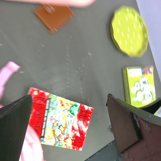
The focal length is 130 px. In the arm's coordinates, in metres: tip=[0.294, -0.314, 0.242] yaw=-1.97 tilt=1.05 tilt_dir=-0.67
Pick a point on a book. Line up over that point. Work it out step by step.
Book: at (59, 122)
Spot straight below the gripper: (35, 96)
Gap right in the picture: about 0.071 m
Gap up in the picture: about -0.070 m
Picture right, in the arm's axes = (cos(yaw), sin(yaw)) = (cos(-1.97), sin(-1.97)) = (-0.389, -0.921)
Picture up, in the arm's axes = (-sin(yaw), cos(yaw)) = (0.921, -0.389)
Move = gap right * picture right + gap up * picture up = 0.071 * (-0.389, -0.921) + (-0.070) * (0.921, -0.389) = (-0.092, -0.038) m
Target = tip + move = (0.294, -0.314) + (-0.092, -0.038) = (0.202, -0.352) m
Length of the move = sqrt((-0.092)^2 + (-0.038)^2) = 0.100 m
Lined up before the move (within 0.02 m)? 0.100 >= 0.02, so no
